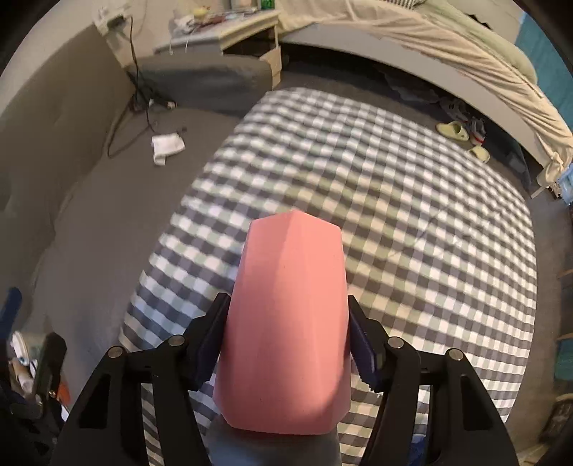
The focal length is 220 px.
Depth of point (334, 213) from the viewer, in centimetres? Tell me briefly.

The distance from the camera to point (334, 213) is 15.4 centimetres.

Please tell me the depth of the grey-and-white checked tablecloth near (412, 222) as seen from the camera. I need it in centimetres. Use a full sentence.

From the viewpoint of this photo, the grey-and-white checked tablecloth near (412, 222) is 15.0 centimetres away.

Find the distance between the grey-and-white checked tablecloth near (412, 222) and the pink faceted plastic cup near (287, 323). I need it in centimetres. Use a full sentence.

A string stretched from the grey-and-white checked tablecloth near (412, 222) to the pink faceted plastic cup near (287, 323) would measure 12.7 centimetres.

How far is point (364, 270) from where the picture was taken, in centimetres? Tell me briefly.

In camera coordinates, point (364, 270) has a depth of 13.9 centimetres.

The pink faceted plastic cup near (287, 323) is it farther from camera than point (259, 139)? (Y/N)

N

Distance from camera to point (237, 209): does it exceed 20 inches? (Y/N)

N

